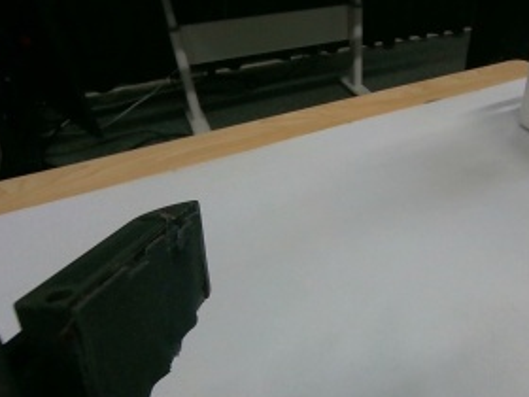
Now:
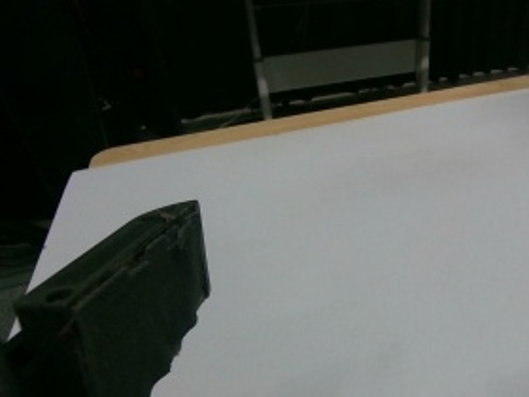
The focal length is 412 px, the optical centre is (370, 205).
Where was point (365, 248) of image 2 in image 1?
[265, 335]
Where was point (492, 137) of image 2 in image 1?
[408, 168]
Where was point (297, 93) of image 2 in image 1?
[222, 62]
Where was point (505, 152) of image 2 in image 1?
[420, 189]
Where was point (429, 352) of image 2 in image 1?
out of view
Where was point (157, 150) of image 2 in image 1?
[36, 190]
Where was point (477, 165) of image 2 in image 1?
[390, 209]
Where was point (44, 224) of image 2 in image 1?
out of view
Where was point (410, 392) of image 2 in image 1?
out of view
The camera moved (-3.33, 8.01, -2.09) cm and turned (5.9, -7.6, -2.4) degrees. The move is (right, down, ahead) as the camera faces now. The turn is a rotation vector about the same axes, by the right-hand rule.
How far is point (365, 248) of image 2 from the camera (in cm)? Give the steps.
Same point in image 1: (265, 335)
Lens distortion: small
Corrected for the turn = (265, 335) rotated by (-5.9, 7.6, 2.4) degrees = (313, 376)
Shift in y = 376 - 248 = 128 px
Pixels from centre = 376 - 205 = 171 px
Depth = (focal length * move down - pixels from centre * move ahead) / shift = (412 * 8.01 - 171 * (-2.09)) / 128 = (3300.12 - (-357.39)) / 128 = 3657.51 / 128 = 28.6 cm
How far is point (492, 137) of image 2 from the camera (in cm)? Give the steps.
Same point in image 1: (408, 168)
Lens distortion: small
Corrected for the turn = (408, 168) rotated by (-5.9, 7.6, 2.4) degrees = (465, 213)
Shift in y = 213 - 137 = 76 px
Pixels from centre = 213 - 205 = 8 px
Depth = (focal length * move down - pixels from centre * move ahead) / shift = (412 * 8.01 - 8 * (-2.09)) / 76 = (3300.12 - (-16.72)) / 76 = 3316.84 / 76 = 43.6 cm
